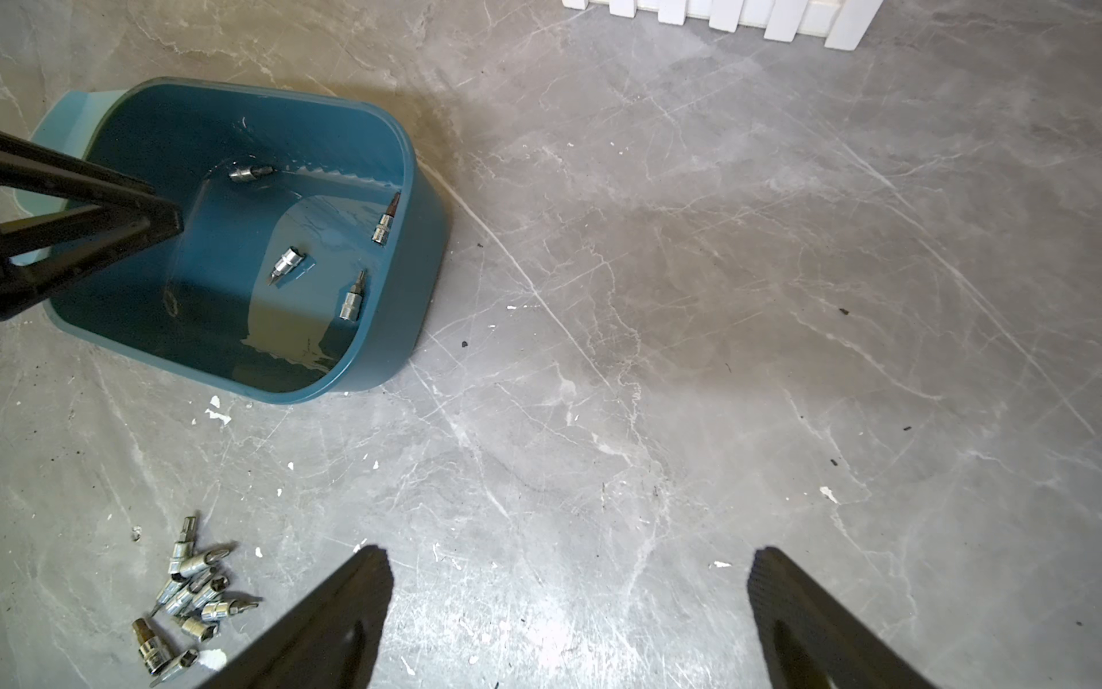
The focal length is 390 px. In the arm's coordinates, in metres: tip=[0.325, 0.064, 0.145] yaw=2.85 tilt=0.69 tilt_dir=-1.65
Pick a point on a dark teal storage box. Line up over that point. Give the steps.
Dark teal storage box: pixel (185, 307)
Spot straight below the gripper: (603, 488)
Offset right in the picture ≈ -0.322 m
Offset up in the picture ≈ 0.117 m
Picture right, in the arm's axes = (cos(yaw), sin(yaw)) = (cos(2.85), sin(2.85)) = (-0.958, 0.287)
Picture up, in the arm's axes = (-sin(yaw), cos(yaw)) = (-0.287, -0.958)
Move = offset right × picture right + offset up × picture up = -0.322 × (-0.958, 0.287) + 0.117 × (-0.287, -0.958) = (0.275, -0.205) m
Goal = tip + move = (0.325, 0.064) + (0.275, -0.205) = (0.600, -0.141) m
Distance to move = √(0.275² + (-0.205)²) = 0.343 m
Lined up before moving (within 0.02 m)? 0.343 ≥ 0.02, so no
